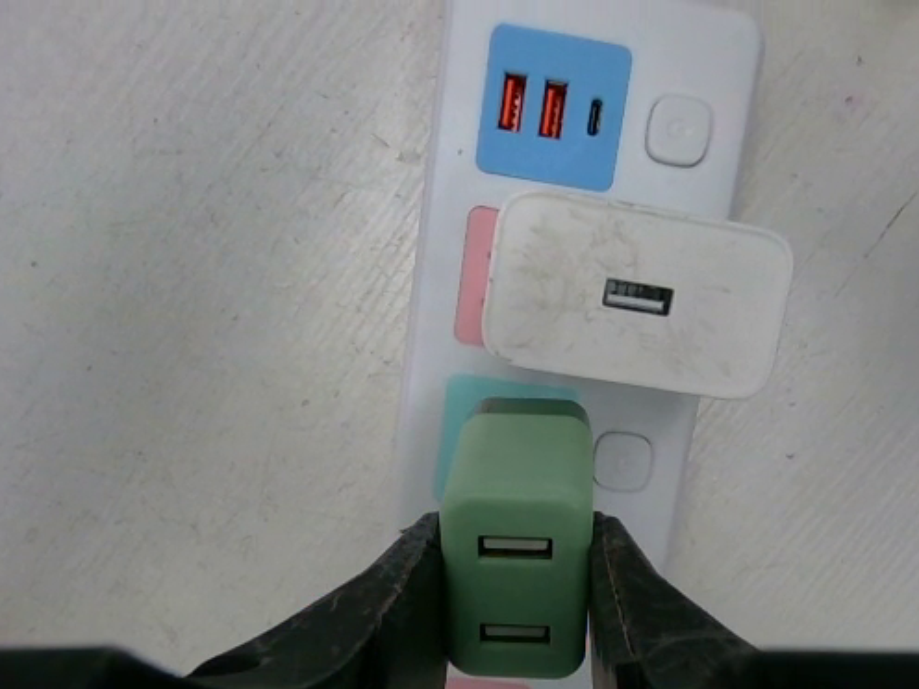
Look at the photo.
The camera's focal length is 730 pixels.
**Would the horizontal pixel coordinate of the centre be larger than that of the white charger?
[A] no [B] yes**
A

**Which image half, left or right, should the arm drop a lid in so it is on the other side from the white charger?
[A] left [B] right**
A

